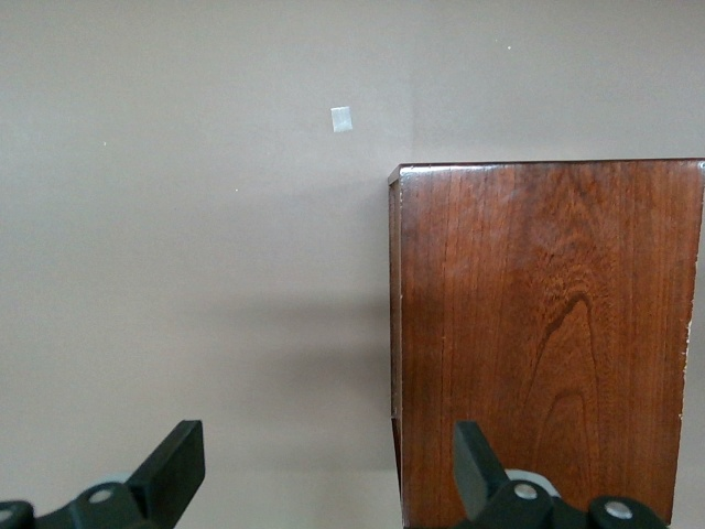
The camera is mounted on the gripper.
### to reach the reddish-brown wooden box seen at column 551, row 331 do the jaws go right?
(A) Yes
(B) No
(A)

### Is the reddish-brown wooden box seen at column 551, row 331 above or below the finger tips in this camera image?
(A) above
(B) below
(A)

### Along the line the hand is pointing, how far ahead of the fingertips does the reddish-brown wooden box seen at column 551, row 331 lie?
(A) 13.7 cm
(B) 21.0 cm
(B)

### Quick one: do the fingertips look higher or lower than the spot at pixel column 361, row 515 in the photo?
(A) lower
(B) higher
(B)

